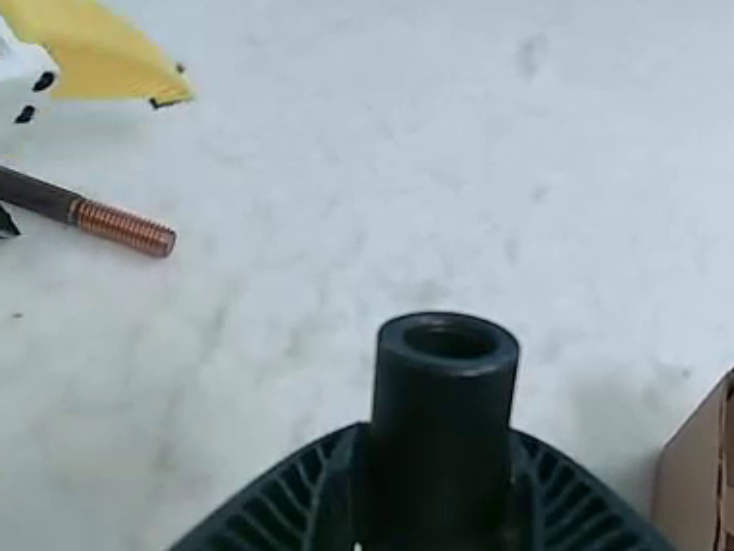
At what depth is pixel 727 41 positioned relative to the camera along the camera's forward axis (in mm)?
388

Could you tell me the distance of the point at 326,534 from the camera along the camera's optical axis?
112mm

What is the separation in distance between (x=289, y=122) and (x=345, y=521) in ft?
0.717

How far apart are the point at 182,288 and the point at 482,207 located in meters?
0.106

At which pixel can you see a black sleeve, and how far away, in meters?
(442,446), 0.121 meters

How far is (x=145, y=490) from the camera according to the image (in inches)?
9.05

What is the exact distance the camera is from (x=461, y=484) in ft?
0.403

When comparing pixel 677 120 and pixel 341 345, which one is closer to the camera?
pixel 341 345

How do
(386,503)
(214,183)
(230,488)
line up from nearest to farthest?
(386,503) < (230,488) < (214,183)

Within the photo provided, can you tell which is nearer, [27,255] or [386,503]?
[386,503]

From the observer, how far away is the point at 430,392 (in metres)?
0.118

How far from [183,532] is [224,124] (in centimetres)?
14.9

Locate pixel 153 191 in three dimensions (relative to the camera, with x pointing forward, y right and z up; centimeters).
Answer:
(29.2, -6.8, 2.7)

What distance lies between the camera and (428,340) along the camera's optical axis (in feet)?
0.437

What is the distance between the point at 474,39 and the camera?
1.193ft

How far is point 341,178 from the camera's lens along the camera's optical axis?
305 mm

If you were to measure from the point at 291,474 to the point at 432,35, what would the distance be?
27.5 cm

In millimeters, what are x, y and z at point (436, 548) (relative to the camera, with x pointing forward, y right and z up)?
(126, 10, -40)
